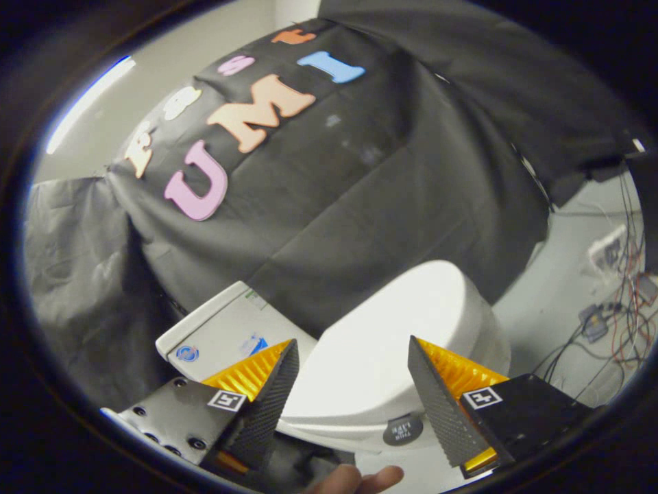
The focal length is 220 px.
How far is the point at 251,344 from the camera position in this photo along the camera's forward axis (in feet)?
1.47

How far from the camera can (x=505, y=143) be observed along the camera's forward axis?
1.907ft

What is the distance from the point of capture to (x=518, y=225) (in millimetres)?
608

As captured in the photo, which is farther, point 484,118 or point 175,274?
point 175,274

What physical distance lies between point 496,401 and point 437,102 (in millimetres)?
965

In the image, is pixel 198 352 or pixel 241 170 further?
pixel 241 170

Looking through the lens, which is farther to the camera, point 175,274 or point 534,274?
point 175,274

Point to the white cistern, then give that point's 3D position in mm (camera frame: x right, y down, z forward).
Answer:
[221,332], at (-249, 214, 432)

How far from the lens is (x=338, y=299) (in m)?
0.74

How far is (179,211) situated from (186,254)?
0.695ft

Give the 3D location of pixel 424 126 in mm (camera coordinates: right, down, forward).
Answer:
(325, -506, 647)

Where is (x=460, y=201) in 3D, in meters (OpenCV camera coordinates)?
(0.436, -0.184, 0.652)

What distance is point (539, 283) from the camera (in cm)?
49.6

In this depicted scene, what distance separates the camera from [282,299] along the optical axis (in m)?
0.76

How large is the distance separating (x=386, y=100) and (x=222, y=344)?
0.99 meters

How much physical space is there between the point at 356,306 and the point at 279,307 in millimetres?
276

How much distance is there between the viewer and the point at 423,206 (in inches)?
26.70

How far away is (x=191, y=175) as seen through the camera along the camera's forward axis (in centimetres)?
75.7
